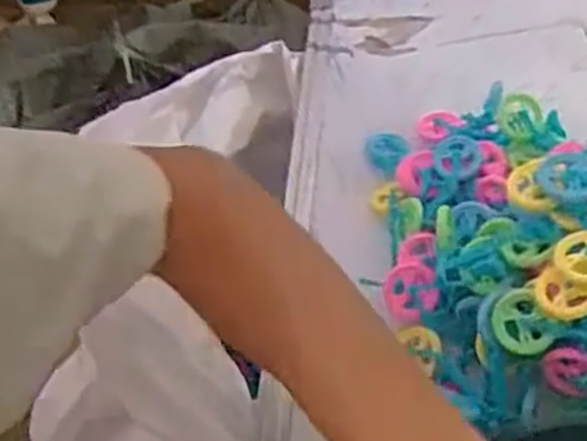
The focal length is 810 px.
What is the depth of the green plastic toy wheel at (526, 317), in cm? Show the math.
Opposite edges: (504, 291), (542, 354)
Physical span ≈ 3.4 cm
Apparent span = √((542 - 504)² + (354 - 291)²) = 74 px
Distance = focal length × physical span / apparent span = 810 × 3.4 / 74 = 37.2 cm
